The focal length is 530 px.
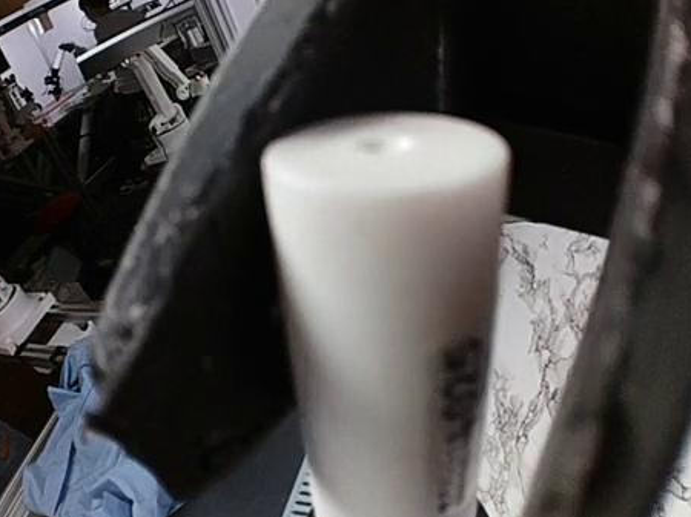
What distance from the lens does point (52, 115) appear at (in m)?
3.072

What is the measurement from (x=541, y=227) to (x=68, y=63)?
3786 mm

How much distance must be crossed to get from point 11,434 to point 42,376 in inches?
5.54

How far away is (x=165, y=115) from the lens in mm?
1306

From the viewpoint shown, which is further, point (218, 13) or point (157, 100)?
point (157, 100)

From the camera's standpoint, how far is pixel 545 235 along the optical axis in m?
0.664

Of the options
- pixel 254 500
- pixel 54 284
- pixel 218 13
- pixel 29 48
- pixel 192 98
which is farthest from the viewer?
pixel 29 48

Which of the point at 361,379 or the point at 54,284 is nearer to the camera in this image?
the point at 361,379

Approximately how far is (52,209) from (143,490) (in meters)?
2.892

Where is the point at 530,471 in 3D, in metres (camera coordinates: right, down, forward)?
(0.161, 0.189, 0.423)

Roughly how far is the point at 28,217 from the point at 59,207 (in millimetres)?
222

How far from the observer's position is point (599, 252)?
1.981 ft

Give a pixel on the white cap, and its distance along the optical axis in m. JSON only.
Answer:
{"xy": [384, 350], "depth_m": 0.041}

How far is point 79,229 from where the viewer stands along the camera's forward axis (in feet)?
9.528

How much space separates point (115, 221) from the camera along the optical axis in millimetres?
3016

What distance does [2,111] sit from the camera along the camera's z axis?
263.2 cm

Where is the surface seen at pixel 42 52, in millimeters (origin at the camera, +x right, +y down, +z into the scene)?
(-2240, -1475, 3253)

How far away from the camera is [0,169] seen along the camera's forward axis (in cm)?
269.7
